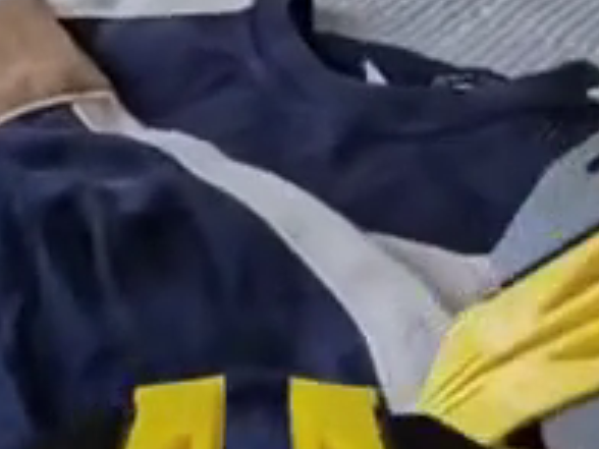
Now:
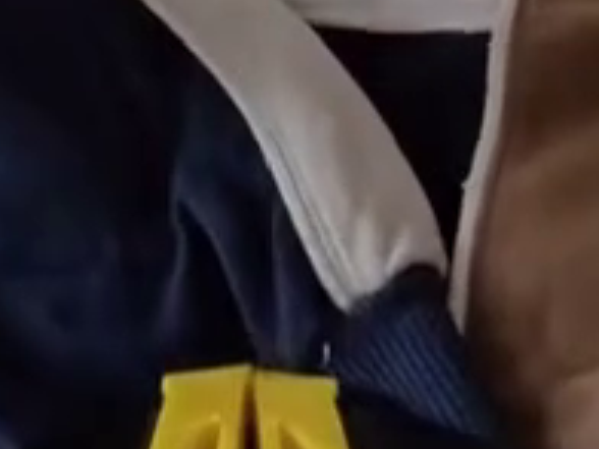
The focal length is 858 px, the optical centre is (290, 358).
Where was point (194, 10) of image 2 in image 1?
[363, 297]
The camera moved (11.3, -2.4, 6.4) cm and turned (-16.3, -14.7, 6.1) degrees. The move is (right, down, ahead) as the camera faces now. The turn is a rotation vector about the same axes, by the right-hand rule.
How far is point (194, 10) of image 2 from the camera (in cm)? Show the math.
In image 1: (363, 297)
Lens distortion: too large to triangulate
Depth by eye ≈ 19.6 cm
